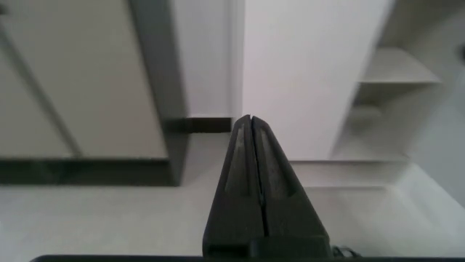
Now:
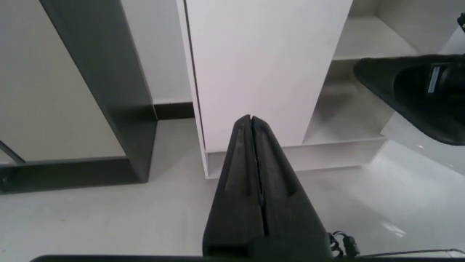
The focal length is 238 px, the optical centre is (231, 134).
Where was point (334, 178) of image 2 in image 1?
[358, 197]
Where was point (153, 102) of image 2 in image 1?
[191, 115]
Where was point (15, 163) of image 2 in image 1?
[75, 157]
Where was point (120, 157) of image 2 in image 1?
[162, 159]
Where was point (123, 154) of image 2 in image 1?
[166, 156]
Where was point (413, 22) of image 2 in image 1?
[435, 53]
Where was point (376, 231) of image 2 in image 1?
[401, 252]
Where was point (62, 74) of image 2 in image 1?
[131, 82]
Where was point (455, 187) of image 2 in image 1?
out of view
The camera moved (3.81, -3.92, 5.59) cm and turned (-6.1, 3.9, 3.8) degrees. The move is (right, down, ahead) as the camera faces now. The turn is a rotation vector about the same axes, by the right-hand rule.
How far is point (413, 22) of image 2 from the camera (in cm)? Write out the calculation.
Match in image 1: (435, 53)
Lens distortion: small
Corrected for the turn = (435, 53) rotated by (6.1, -3.9, -3.8) degrees = (410, 16)
Shift in y = 16 - 22 = -6 px, too small to triangulate
Estimated depth ≈ 49.2 cm
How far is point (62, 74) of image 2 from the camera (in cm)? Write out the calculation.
Match in image 1: (131, 82)
Lens distortion: small
Corrected for the turn = (131, 82) rotated by (6.1, -3.9, -3.8) degrees = (104, 60)
Shift in x = 104 - 62 = 42 px
Pixels from centre = 104 - 231 = -127 px
Depth = (focal length · move right - pixels from centre · move ahead) / shift = (238 · 3.81 - (-127) · 5.59) / 42 = (906.78 - (-709.93)) / 42 = 1616.71 / 42 = 38.5 cm
